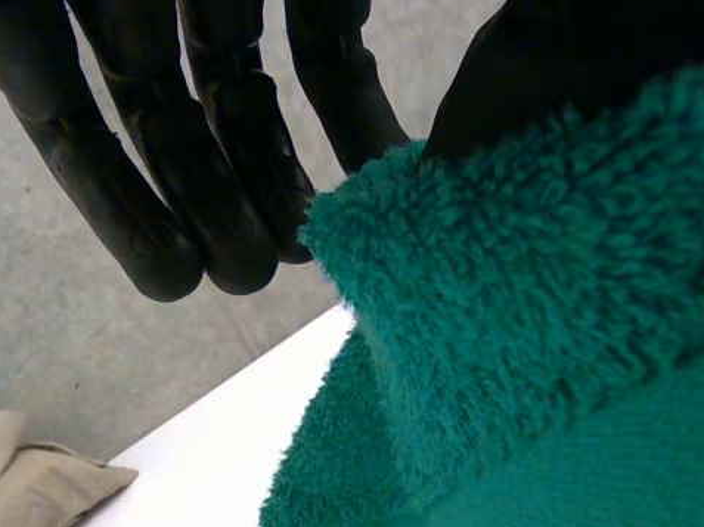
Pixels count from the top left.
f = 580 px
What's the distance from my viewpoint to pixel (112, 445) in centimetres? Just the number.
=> 67.3
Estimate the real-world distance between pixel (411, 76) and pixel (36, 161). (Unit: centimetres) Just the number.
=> 53.0
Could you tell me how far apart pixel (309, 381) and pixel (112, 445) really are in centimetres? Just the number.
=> 26.6
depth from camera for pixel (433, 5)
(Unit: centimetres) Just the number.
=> 89.2
